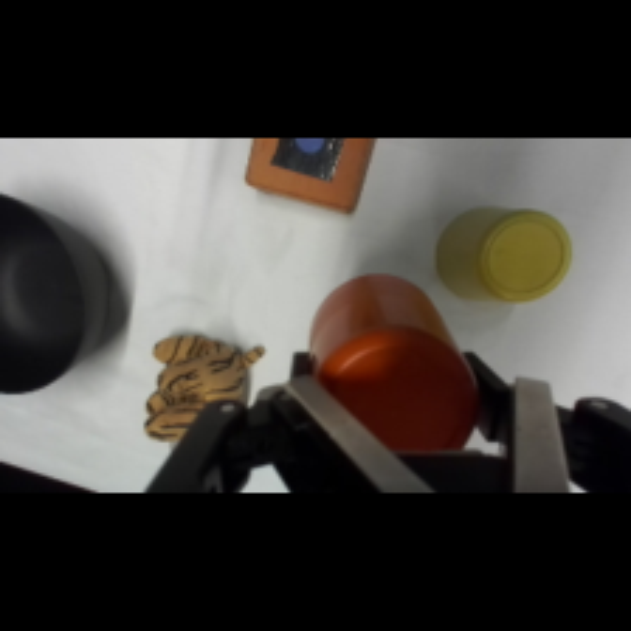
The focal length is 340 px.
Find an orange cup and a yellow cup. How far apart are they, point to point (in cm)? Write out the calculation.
Orange cup: pixel (378, 345), depth ≈ 11.9 cm
Yellow cup: pixel (505, 254), depth ≈ 20.3 cm
Difference in the image plane ≈ 10.2 cm
Depth difference = 20.3 - 11.9 = 8.4 cm
Straight-line distance = √(difference in the image plane² + depth difference²) = √(10.2² + 8.4²) = 13.2 cm
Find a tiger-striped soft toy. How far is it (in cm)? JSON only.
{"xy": [198, 373], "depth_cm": 27.5}
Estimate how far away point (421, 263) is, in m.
0.298
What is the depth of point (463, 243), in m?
0.237
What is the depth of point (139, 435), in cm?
37.0
